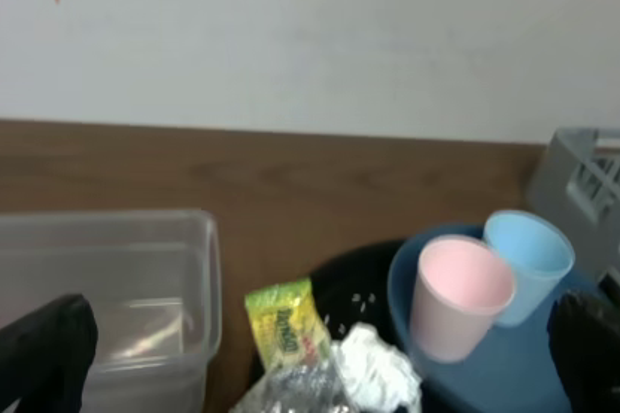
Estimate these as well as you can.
If the camera were level and pointing due north, would the pink cup be toward the east or west? east
If the gripper sweeps from the far right of the camera view to the far left, does it pass the pink cup before or after passing its current position? before
